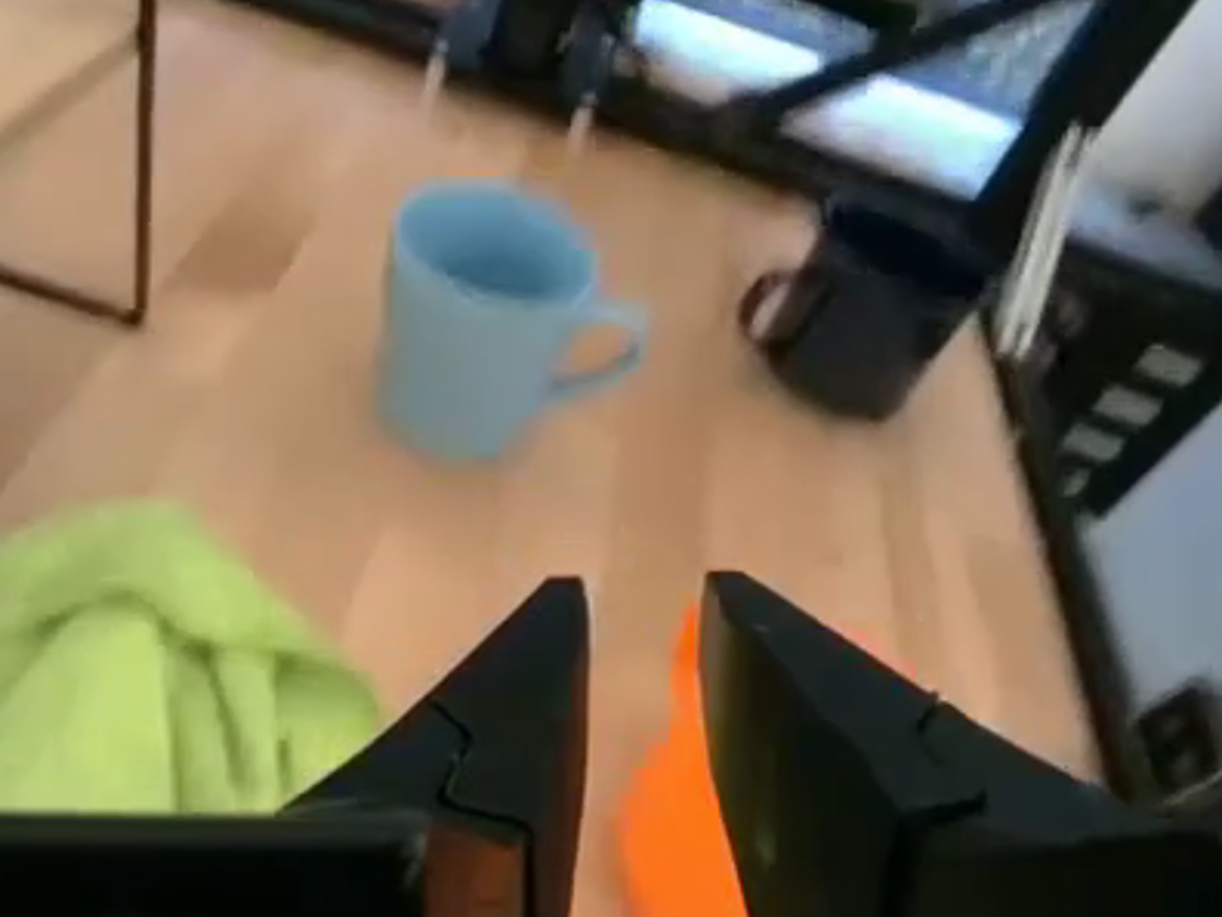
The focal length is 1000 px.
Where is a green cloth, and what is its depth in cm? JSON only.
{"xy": [78, 671], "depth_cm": 30.4}
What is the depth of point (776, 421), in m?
0.541
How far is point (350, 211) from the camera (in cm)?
56.6
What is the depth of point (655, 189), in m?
0.684
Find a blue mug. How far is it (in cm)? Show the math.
Pixel: (492, 368)
Edge pixels: (513, 189), (513, 443)
Size in pixels = 443 - 189 = 254 px
Real size ≈ 11.1 cm
Depth = focal length * real size / size in pixels = 1000 * 11.1 / 254 = 43.7 cm
